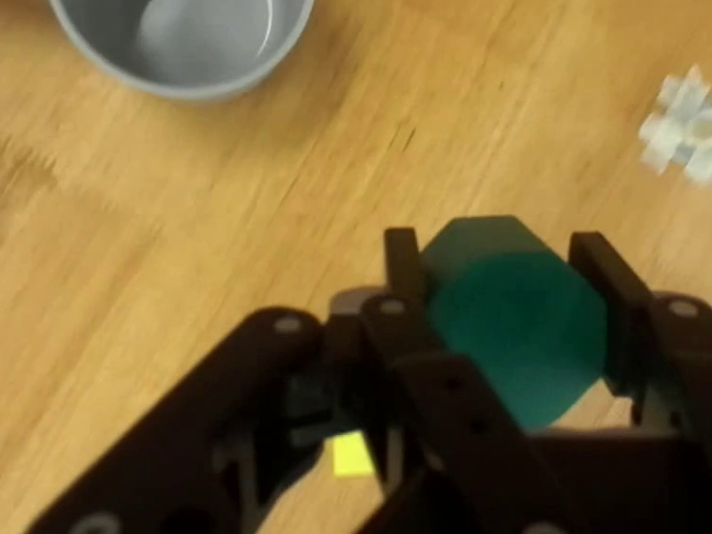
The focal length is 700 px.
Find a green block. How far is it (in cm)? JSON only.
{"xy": [513, 304], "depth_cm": 14.3}
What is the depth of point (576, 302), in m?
0.143
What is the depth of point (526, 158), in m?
0.305
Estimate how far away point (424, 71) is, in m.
0.299
